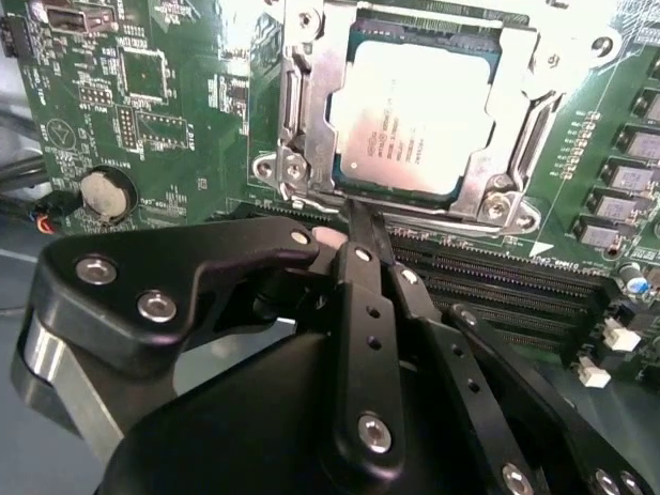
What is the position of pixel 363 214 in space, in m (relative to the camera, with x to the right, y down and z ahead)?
(0.011, -0.011, 0.145)

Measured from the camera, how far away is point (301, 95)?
13.5cm

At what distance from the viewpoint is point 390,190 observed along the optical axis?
0.145 meters

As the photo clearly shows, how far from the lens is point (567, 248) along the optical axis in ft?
0.493

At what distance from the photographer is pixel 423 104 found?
0.127 m

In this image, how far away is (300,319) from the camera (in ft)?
0.363

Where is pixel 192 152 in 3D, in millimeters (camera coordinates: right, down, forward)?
(-52, -36, 160)

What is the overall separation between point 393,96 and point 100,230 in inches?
5.66

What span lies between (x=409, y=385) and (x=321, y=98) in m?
0.090

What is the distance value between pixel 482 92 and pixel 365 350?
87 mm

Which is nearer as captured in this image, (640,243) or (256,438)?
(256,438)

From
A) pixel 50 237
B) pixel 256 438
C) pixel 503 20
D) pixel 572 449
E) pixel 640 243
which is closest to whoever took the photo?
pixel 256 438

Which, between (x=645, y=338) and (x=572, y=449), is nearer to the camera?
(x=572, y=449)

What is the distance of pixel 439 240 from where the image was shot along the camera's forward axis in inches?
6.22

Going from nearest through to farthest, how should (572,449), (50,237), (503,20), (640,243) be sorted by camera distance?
(572,449) < (503,20) < (640,243) < (50,237)

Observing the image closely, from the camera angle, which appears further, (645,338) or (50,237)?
(50,237)

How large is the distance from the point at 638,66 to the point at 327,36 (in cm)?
8.8

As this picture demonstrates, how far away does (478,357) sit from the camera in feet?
0.355

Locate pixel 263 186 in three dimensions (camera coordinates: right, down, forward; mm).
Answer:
(-25, -23, 162)

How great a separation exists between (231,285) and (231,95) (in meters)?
0.080

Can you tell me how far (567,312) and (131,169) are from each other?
18.0cm

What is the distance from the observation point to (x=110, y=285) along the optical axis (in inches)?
2.69

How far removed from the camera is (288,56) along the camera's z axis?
5.12 inches
